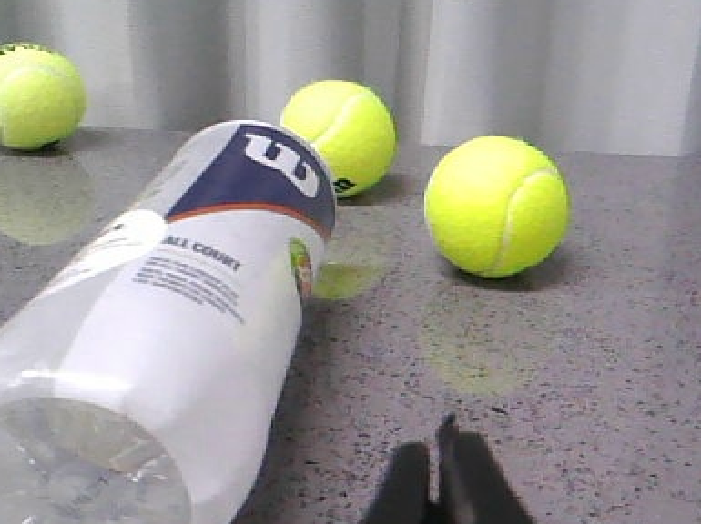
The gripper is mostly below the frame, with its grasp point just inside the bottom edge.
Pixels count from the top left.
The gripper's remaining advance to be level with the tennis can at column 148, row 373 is 3.3 in.
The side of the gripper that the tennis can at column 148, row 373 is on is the left.
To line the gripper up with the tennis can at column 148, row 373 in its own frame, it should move 2.6 in left and 1.0 in down.
